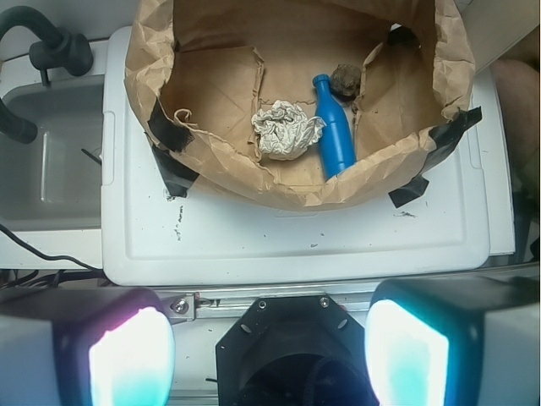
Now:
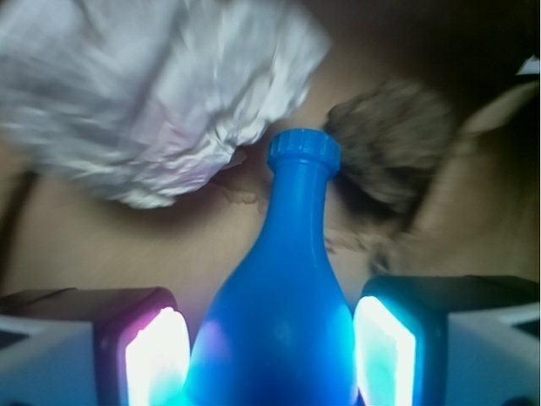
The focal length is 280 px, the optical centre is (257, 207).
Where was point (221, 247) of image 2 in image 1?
[307, 112]
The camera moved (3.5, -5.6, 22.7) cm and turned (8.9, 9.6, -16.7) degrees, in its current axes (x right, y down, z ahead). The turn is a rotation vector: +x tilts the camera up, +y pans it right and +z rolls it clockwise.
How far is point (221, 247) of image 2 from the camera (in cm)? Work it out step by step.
Match in image 1: (307, 112)
Lens distortion: small
Without the rotation = (307, 112) rotated by (-8.9, -9.6, 16.7) degrees = (277, 170)
Shift in y = 170 - 247 = -77 px
Pixels from centre = 170 - 207 = -37 px
Depth = (focal length * move down - pixels from centre * move ahead) / shift = (280 * (-5.6) - (-37) * 22.7) / (-77) = (-1568 - (-839.9)) / (-77) = -728.1 / (-77) = 9.5 cm
